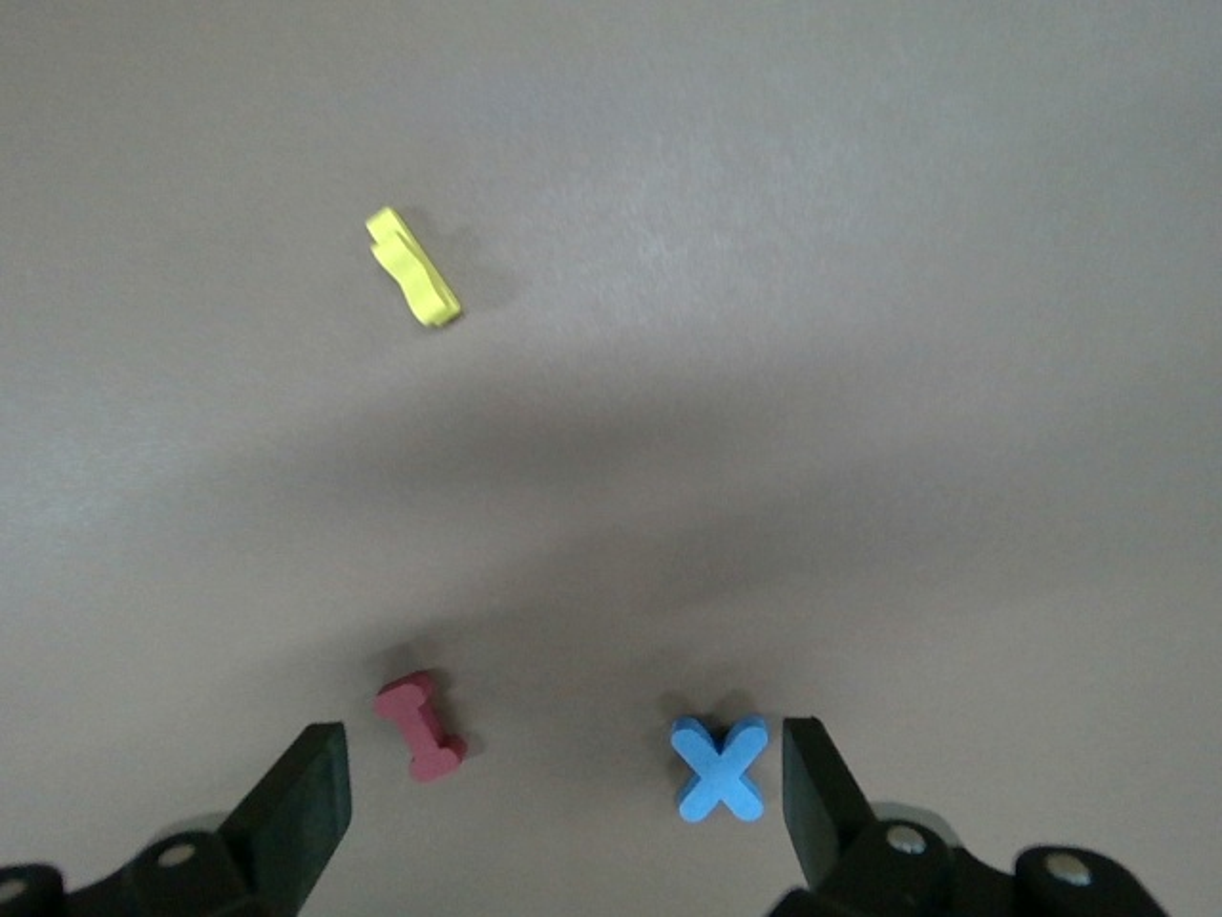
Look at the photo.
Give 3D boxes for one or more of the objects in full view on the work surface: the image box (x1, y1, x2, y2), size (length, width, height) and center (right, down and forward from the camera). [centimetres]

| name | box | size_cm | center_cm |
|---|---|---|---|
| yellow plastic piece | [367, 208, 462, 327] | [3.5, 1.1, 1.5] | [-5.3, -5.1, 19.7] |

